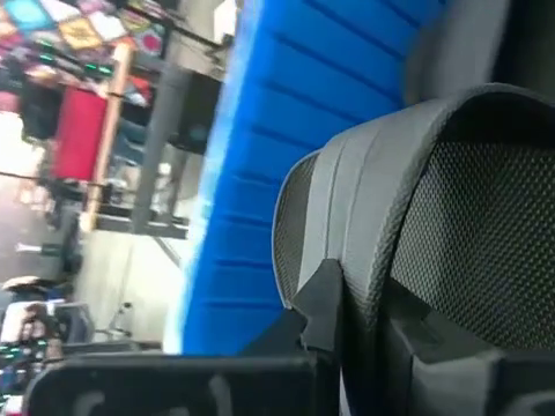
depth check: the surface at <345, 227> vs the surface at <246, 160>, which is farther The surface at <246, 160> is the more distant one.
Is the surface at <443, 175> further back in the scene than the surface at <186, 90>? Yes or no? no
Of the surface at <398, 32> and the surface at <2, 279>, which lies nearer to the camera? It's the surface at <398, 32>.
